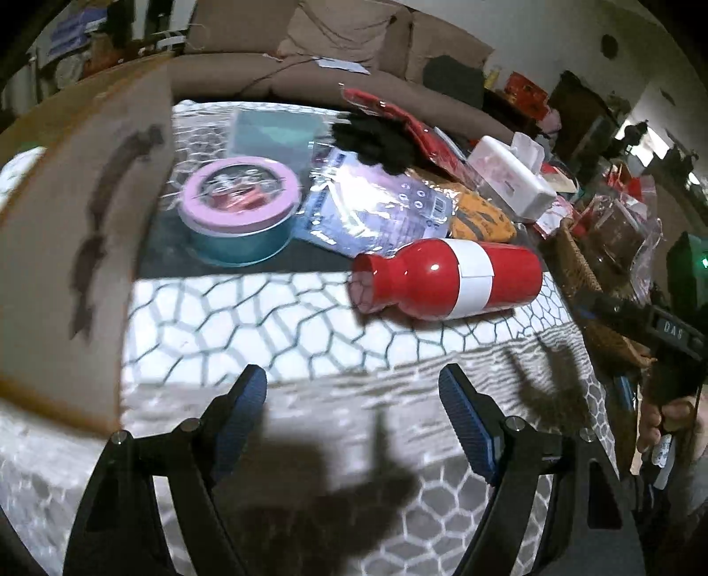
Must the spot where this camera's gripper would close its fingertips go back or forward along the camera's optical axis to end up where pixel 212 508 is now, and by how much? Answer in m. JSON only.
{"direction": "back", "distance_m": 0.088}

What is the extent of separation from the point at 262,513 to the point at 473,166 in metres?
0.593

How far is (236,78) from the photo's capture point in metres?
0.663

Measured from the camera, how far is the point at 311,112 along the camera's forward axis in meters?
0.456

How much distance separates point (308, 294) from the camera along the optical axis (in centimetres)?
22.2

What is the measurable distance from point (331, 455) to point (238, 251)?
165 millimetres

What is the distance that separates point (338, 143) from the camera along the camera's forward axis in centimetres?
25.9

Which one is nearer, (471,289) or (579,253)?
(471,289)

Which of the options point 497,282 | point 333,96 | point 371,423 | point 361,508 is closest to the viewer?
point 361,508

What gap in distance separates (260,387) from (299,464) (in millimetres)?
83

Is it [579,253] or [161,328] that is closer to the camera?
[161,328]

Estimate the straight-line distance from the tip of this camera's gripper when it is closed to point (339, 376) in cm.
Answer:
6.5

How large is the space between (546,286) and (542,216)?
8.61 inches

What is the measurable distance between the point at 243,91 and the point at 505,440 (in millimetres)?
1089

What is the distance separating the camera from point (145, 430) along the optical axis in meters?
0.126

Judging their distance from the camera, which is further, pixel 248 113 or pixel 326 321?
pixel 248 113

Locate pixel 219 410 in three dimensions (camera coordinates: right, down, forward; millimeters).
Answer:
(-44, 37, 77)

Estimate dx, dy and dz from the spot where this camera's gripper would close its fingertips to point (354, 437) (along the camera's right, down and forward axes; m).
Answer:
(0.001, 0.060, 0.039)

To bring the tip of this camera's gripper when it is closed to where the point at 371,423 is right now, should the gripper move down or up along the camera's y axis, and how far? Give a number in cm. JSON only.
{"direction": "down", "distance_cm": 5.4}

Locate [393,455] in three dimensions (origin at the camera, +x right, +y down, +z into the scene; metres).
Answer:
(0.028, 0.111, 0.168)

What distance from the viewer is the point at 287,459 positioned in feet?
0.489

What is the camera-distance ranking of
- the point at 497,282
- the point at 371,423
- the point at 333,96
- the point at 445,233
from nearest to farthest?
the point at 371,423, the point at 497,282, the point at 445,233, the point at 333,96

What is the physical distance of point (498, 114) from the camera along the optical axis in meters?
1.169

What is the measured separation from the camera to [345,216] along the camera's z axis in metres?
0.253

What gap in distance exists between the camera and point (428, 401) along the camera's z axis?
0.199m

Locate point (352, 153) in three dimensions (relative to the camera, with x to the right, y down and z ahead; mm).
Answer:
(-1, -153, 262)

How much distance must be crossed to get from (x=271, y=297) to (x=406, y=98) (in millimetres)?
1059
